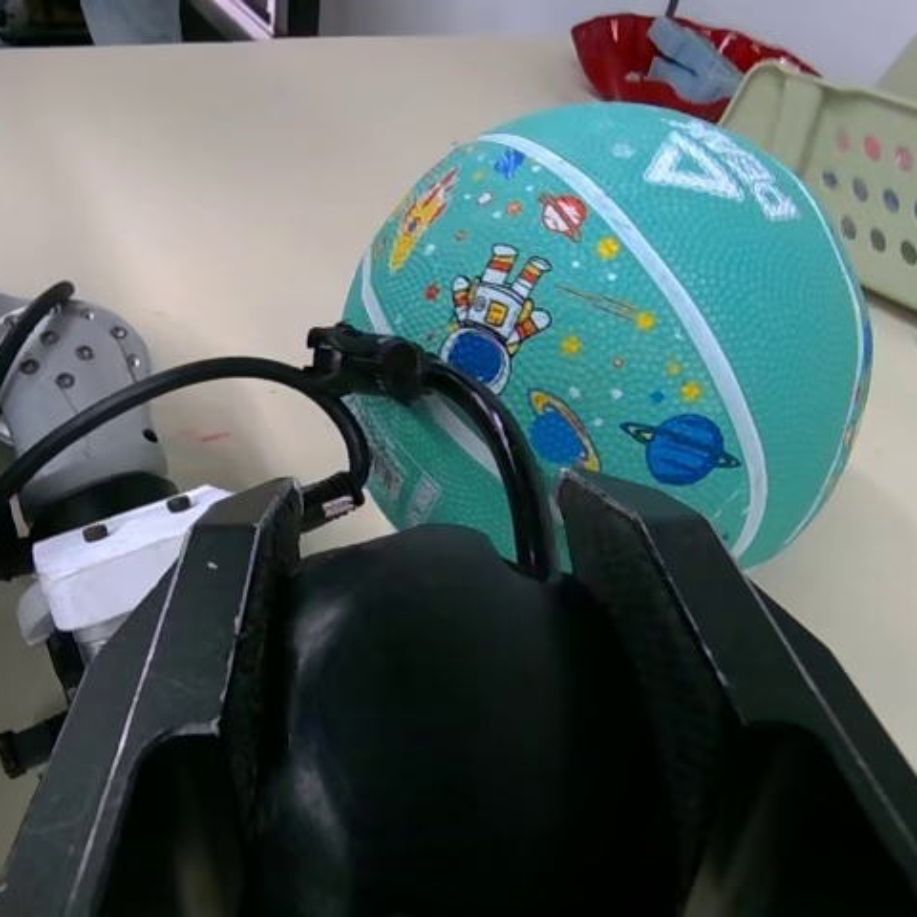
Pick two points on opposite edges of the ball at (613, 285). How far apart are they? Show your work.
Actual span ≈ 14.8 cm
Endpoints: (454, 149), (838, 477)
Span in pixels = √((838 - 454)² + (477 - 149)²) = 505 px
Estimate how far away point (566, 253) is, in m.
0.19
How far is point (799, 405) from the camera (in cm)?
18.6
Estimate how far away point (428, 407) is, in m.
0.20
